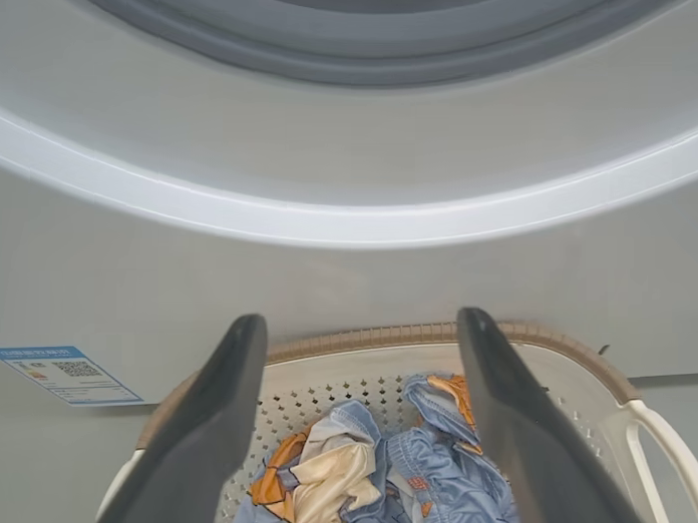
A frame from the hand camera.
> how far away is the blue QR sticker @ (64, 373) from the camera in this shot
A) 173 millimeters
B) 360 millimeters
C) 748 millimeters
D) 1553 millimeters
B) 360 millimeters
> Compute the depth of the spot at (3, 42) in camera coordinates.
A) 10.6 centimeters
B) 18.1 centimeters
B) 18.1 centimeters
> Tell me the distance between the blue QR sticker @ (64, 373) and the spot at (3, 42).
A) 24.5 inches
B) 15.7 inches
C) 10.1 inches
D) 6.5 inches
C) 10.1 inches
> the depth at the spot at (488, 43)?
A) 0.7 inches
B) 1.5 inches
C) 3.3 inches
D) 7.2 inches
D) 7.2 inches
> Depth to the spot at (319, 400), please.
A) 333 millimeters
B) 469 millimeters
A) 333 millimeters
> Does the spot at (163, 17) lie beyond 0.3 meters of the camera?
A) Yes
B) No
B) No
